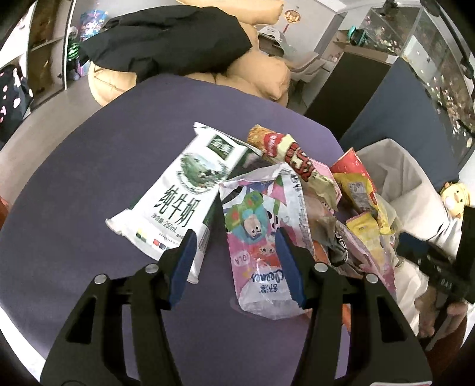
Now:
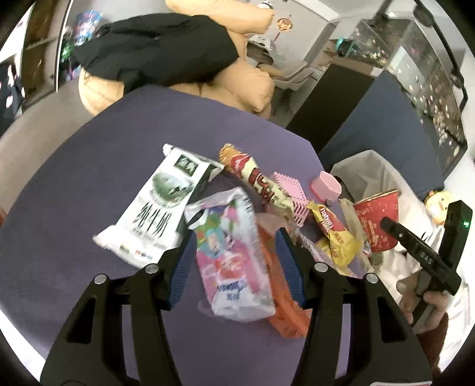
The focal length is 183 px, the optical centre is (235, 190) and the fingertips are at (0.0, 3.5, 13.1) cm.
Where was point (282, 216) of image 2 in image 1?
[318, 197]
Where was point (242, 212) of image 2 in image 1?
[291, 191]
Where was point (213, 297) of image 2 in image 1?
[241, 289]
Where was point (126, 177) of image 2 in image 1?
[146, 162]
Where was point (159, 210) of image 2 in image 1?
[186, 195]
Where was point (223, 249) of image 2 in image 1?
[265, 232]
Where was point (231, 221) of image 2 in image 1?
[276, 201]
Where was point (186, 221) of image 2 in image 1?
[220, 199]
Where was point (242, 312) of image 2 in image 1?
[276, 306]
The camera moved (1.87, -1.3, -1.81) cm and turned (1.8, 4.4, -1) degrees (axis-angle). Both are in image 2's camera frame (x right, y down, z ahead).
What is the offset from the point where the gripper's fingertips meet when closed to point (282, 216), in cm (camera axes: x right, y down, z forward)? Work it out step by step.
Match in image 1: (318, 197)
Lens distortion: too large to triangulate
Estimated depth ≈ 18.6 cm
Right of the camera ≈ 5.0 cm
Down from the camera ≈ 2.7 cm
From the fingertips = (right, down, depth) − fingertips = (5.0, 2.7, 18.6) − (0.0, 3.5, 13.1) = (5.0, -0.8, 5.5) cm
Would the fingertips close on that exact spot? no
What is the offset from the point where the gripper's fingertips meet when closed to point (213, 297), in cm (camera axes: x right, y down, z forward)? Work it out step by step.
Match in image 1: (241, 289)
Lens distortion: too large to triangulate
Estimated depth ≈ 12.8 cm
Right of the camera ≈ -1.8 cm
Down from the camera ≈ 8.6 cm
From the fingertips = (right, down, depth) − fingertips = (-1.8, 8.6, 12.8) − (0.0, 3.5, 13.1) = (-1.8, 5.1, -0.3) cm
Would the fingertips close on that exact spot? no
